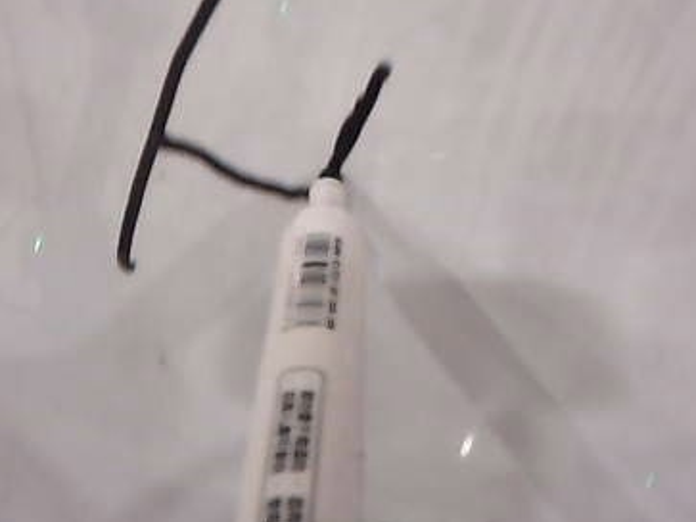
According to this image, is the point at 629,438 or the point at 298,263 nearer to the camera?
the point at 298,263

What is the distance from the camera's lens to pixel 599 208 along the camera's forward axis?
0.167 meters

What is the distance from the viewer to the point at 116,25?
181mm

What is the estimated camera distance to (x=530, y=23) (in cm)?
15.8

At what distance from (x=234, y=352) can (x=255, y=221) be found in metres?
0.034

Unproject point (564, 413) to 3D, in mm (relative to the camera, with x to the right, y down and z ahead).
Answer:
(46, 32, 185)

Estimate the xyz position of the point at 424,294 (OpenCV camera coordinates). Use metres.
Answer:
(0.016, 0.007, 0.184)

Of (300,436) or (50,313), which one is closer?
(300,436)

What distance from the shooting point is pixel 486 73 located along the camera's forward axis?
6.42 inches

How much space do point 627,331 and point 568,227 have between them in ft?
0.081

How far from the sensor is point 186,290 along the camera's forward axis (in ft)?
0.656

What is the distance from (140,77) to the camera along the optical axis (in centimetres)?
18.3

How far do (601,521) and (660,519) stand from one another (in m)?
0.012

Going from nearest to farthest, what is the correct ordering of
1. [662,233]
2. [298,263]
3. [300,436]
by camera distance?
[300,436] < [298,263] < [662,233]

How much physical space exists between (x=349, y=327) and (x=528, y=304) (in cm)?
6.0

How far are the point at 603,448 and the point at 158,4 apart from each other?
13.0cm

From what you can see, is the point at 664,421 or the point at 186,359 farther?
the point at 186,359

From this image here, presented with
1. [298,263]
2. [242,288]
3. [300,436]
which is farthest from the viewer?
[242,288]

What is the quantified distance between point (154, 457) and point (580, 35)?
14.4cm

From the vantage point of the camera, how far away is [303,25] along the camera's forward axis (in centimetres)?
16.9

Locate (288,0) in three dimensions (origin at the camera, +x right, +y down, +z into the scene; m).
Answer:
(-0.011, -0.050, 0.168)

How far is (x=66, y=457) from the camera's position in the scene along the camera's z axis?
0.230 meters

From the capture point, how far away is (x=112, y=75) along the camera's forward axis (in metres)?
0.185
